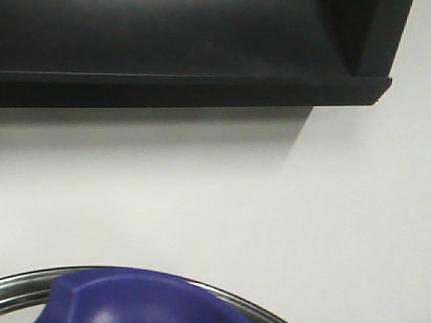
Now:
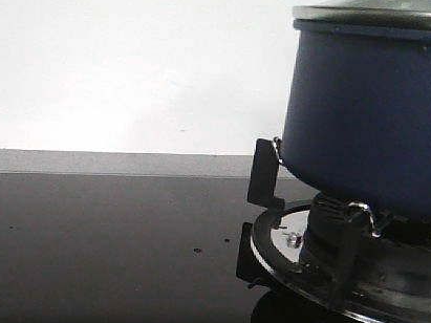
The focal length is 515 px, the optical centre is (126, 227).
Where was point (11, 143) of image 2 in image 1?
out of view
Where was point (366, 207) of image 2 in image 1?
out of view
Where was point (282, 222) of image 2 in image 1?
out of view
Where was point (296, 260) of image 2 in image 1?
out of view
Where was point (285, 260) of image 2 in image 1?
out of view
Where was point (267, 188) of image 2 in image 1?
out of view
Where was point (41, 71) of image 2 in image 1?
out of view
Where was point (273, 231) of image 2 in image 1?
out of view
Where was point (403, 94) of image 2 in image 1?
out of view
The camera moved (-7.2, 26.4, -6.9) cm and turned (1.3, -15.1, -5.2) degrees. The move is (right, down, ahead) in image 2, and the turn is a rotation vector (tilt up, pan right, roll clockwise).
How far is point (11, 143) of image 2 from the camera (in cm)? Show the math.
Same point in image 1: out of view, so can't triangulate
Depth by eye ≈ 54.4 cm
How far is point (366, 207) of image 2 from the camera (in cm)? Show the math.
Same point in image 1: out of view, so can't triangulate
Depth by eye ≈ 25.6 cm
